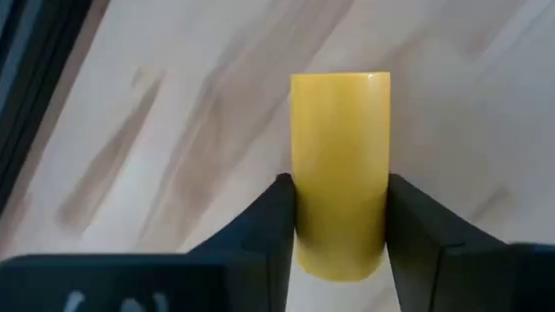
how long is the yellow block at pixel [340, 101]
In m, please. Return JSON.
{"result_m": 0.060}

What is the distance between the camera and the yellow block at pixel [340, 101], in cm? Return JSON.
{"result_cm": 8.6}

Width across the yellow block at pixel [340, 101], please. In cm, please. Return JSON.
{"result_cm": 2.8}

